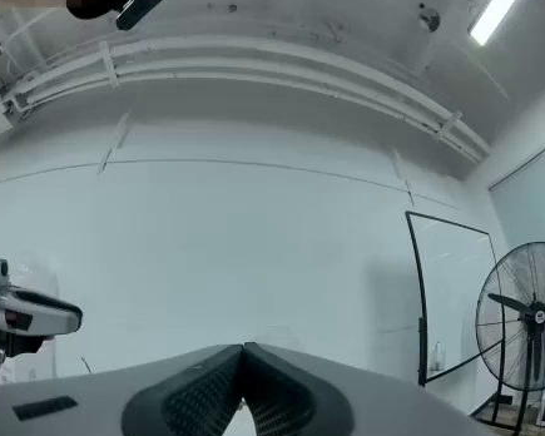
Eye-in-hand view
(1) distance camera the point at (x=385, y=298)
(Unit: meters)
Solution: Approx. 1.07 m
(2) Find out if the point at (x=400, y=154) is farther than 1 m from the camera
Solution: Yep
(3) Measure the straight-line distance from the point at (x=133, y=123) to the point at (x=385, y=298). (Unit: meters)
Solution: Approx. 2.46 m
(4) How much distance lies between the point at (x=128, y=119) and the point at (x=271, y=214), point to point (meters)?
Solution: Approx. 1.66 m
